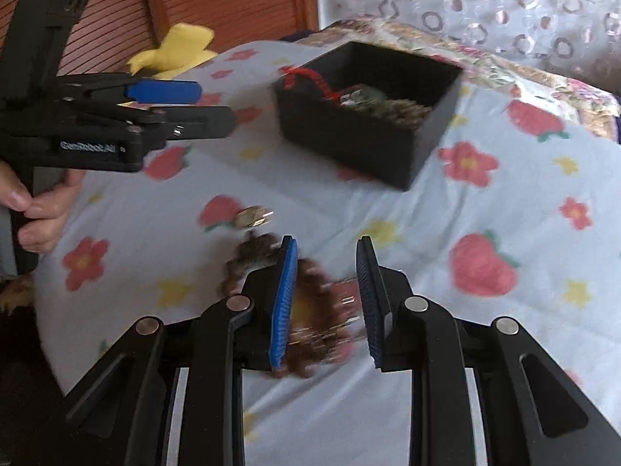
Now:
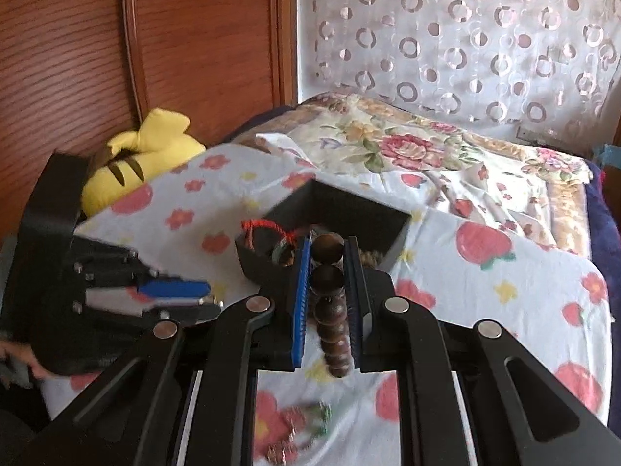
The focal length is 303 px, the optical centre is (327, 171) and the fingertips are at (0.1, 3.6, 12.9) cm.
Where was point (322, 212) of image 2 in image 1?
[365, 74]
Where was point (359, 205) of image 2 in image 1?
[406, 63]
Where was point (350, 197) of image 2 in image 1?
[397, 55]
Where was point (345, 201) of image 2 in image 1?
[390, 61]
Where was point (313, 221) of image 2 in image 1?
[356, 82]
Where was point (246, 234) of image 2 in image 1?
[284, 79]
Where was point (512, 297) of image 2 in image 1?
[574, 170]
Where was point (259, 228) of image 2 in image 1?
[298, 75]
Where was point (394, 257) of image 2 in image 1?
[445, 119]
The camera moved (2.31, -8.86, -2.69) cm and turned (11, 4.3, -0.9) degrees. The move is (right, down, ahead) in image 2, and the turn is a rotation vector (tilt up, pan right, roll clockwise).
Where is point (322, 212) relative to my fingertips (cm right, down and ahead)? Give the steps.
In image 1: (365, 74)
Lens distortion: small
With the camera's turn undone = (365, 74) rotated by (-11, -4.3, 0.9) degrees = (342, 136)
Parallax in y = 136 − 212 = -76 px
Pixels from centre = 136 − 171 = -35 px
Depth = (focal length × move down − pixels from centre × move ahead) ÷ parallax = (303 × (-8.86) − (-35) × (-2.69)) ÷ (-76) = (-2684.58 − 94.15) ÷ (-76) = -2778.73 ÷ (-76) = 36.6 cm
Right of the camera = (x − centre x) × depth ÷ focal length = (322 − 327) × 36.6 ÷ 303 = -0.6 cm
Down from the camera = (y − centre y) × depth ÷ focal length = (212 − 171) × 36.6 ÷ 303 = 5.0 cm
Offset = (right, down, depth) − fingertips = (-0.6, 5.0, 36.6) − (0.1, 3.6, 12.9) = (-0.7, 1.4, 23.7) cm
Between the fingers? no
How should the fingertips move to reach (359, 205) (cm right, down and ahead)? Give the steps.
In image 1: (406, 63)
Lens distortion: too large to triangulate
Depth by eye ≈ 32.7 cm
Right of the camera = (x − centre x) × depth ÷ focal length = (359 − 327) × 32.7 ÷ 303 = 3.5 cm
Down from the camera = (y − centre y) × depth ÷ focal length = (205 − 171) × 32.7 ÷ 303 = 3.7 cm
Offset = (right, down, depth) − fingertips = (3.5, 3.7, 32.7) − (0.1, 3.6, 12.9) = (3.4, 0.1, 19.8) cm
Between the fingers? no
